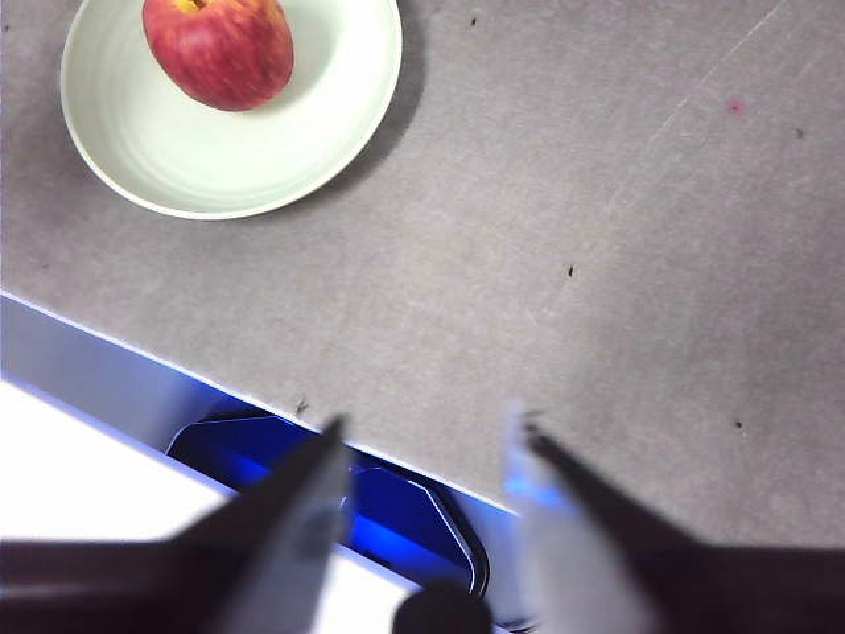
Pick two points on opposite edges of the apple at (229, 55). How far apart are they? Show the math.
Real size ~ 6.9 cm
Endpoints: (155, 55), (292, 55)
Size in the image = 292 - 155 = 137 px
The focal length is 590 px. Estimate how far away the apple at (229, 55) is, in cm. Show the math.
Distance = focal length * real size / size in the image = 590 * 6.9 / 137 = 29.7 cm
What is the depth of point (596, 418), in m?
0.310
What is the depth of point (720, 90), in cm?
34.2
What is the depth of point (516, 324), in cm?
32.3
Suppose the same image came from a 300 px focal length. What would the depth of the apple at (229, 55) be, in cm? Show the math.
Distance = focal length * real size / size in the image = 300 * 6.9 / 137 = 15.1 cm
